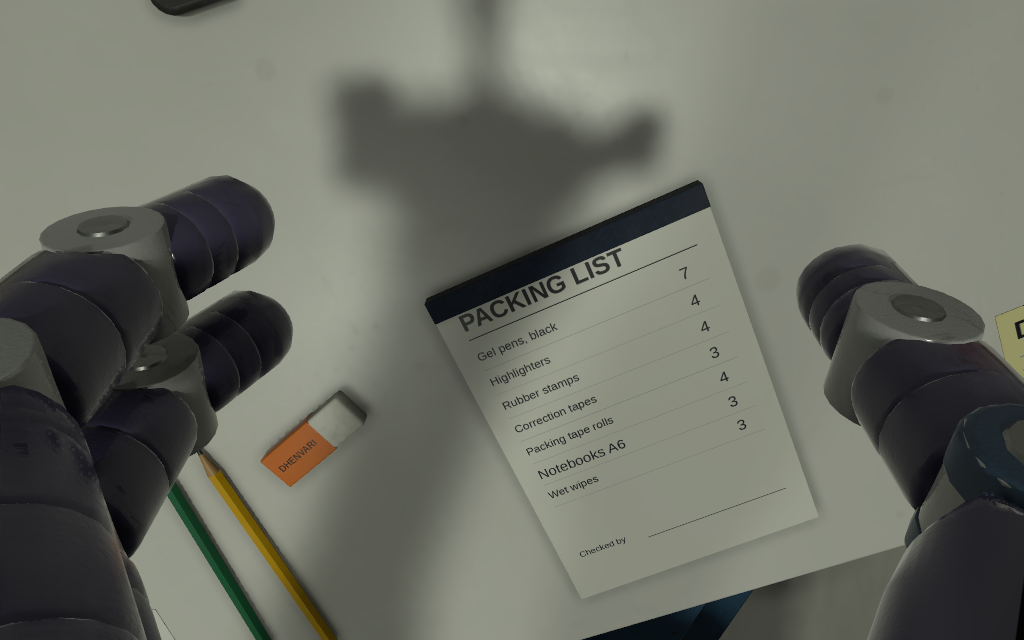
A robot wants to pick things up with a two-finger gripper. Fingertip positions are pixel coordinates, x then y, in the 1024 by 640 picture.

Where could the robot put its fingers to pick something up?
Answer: [[285, 407], [345, 460]]

